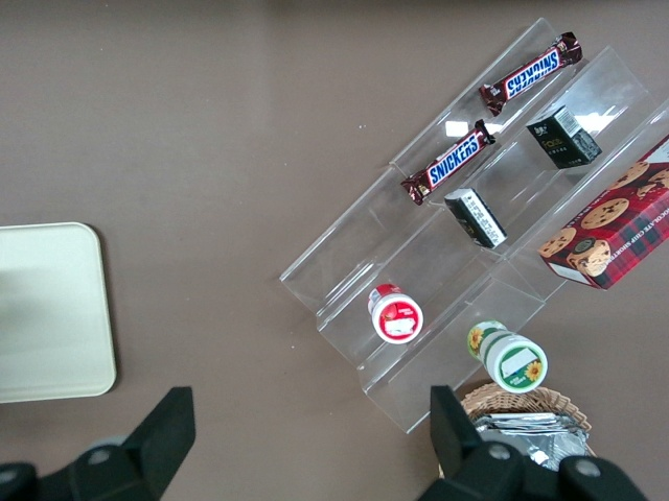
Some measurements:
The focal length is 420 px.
How far off is the spot at (285,115) from whoever took this picture? Measure in inches. -> 22.6
How far off is the spot at (178,444) from whoever took this picture? Measure in inches. -> 5.0
How far off is the spot at (186,323) from whoever took this picture? Measure in inches. -> 23.8
How far off is the spot at (428,111) from whoever took this picture? Measure in inches. -> 23.0
